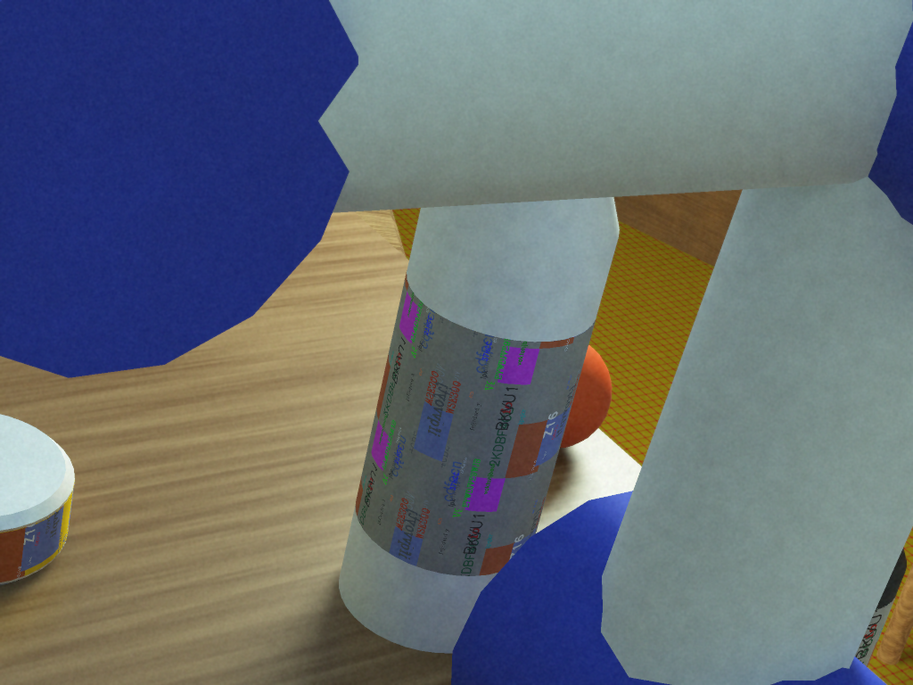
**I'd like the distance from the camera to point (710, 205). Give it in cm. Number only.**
321.0

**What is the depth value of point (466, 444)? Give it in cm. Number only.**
71.6

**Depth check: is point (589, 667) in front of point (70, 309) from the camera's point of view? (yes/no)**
no

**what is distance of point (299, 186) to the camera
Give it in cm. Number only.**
42.3

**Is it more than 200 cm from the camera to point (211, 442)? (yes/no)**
no

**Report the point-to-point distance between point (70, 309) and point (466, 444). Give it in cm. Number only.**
32.8

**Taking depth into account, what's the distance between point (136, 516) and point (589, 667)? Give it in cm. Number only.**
29.6

